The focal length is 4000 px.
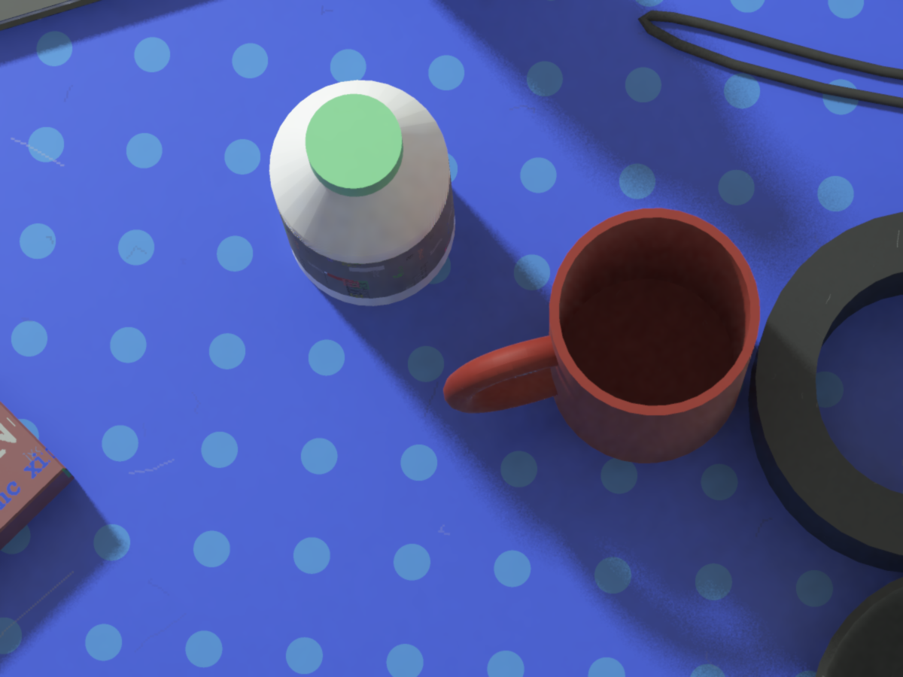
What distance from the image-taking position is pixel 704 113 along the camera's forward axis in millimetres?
1369

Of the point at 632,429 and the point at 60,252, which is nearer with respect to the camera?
the point at 632,429

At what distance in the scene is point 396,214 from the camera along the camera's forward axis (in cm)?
126.0

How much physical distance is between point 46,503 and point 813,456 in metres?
0.26

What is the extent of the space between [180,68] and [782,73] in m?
0.21

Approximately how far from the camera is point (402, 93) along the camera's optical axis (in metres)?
1.28

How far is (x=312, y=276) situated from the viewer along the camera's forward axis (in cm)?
134.5

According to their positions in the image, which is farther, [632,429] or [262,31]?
[262,31]

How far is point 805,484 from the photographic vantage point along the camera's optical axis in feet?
4.26

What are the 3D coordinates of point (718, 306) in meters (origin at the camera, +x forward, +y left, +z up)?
(1.339, -0.089, 0.011)

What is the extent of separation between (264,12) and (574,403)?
190 millimetres

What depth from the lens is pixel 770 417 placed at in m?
1.30

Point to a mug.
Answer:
(633, 339)

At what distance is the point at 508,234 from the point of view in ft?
4.47

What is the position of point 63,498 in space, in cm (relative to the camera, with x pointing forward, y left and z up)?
(135.2, 13.1, -5.4)

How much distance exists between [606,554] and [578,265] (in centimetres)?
12.3

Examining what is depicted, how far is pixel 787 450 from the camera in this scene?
1.30m
